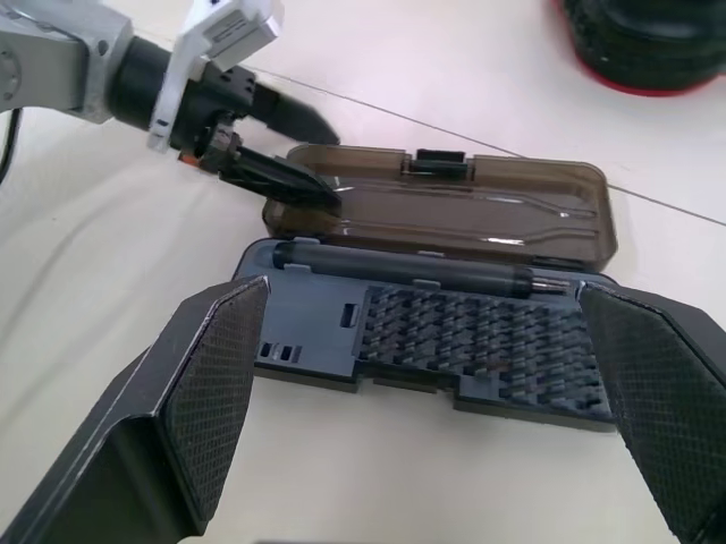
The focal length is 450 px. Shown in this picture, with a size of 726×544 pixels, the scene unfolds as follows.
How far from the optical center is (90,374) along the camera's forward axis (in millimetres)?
242

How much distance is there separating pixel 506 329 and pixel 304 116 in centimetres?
20.1

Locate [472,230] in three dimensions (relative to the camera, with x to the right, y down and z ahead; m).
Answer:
(0.070, -0.025, 0.272)

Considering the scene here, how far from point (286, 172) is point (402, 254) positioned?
84mm

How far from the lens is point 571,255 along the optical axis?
256 millimetres

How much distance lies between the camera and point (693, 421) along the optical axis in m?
0.065

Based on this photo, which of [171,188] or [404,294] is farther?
[171,188]

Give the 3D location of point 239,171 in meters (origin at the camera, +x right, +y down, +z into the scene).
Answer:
(-0.065, -0.056, 0.250)

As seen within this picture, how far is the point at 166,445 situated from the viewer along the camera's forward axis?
0.195 feet

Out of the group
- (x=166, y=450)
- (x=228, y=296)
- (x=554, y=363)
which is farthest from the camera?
(x=554, y=363)

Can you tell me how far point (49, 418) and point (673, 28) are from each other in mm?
469

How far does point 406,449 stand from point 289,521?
5.9 centimetres

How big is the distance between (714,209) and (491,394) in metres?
0.197

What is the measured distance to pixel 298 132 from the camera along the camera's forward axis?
32.0cm

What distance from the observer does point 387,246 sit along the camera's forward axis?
270 millimetres

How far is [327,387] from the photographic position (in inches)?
8.72

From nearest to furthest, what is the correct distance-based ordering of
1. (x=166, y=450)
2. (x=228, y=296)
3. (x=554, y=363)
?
(x=166, y=450), (x=228, y=296), (x=554, y=363)

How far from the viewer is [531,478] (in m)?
0.191

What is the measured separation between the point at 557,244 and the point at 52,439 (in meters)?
0.290

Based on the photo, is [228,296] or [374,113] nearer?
[228,296]

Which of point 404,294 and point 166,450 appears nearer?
point 166,450

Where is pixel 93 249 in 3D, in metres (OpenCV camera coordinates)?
(-0.176, -0.014, 0.296)

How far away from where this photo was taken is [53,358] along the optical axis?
0.819 ft
